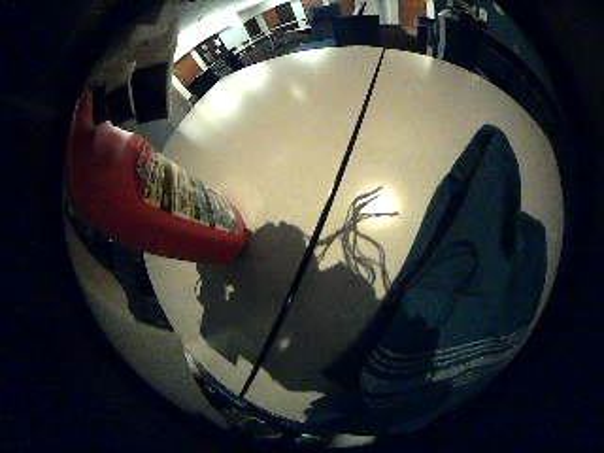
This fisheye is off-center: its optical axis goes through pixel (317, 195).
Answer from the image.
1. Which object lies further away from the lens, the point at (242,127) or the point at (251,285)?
I'd go with the point at (242,127).
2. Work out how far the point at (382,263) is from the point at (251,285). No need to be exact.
The distance is about 5 inches.
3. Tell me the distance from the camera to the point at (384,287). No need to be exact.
Somewhere near 4 inches.
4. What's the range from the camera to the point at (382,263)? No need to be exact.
About 4 inches.
